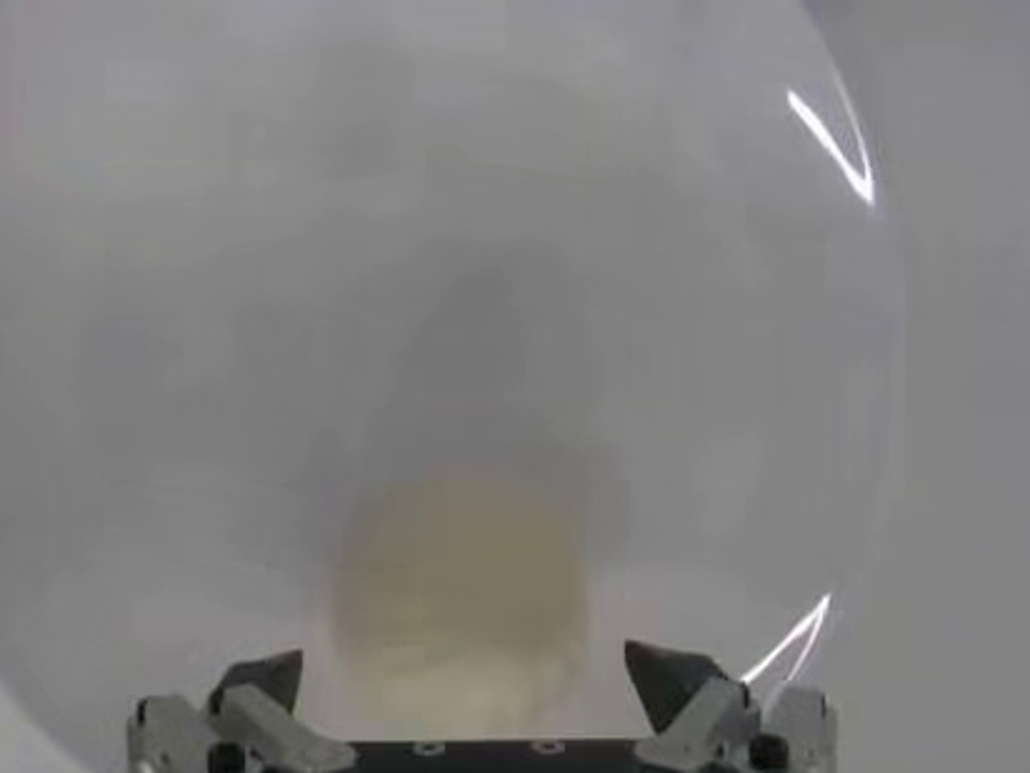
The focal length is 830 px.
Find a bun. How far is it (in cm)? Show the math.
Pixel: (463, 584)
Edges: (333, 613), (582, 601)
Apparent size = √((582 − 333)² + (613 − 601)²) = 249 px
Physical size ≈ 8.5 cm
Depth = focal length × physical size / apparent size = 830 × 8.5 / 249 = 28.3 cm
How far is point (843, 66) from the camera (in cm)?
29.7
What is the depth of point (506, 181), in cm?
26.2
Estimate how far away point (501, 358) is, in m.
0.267
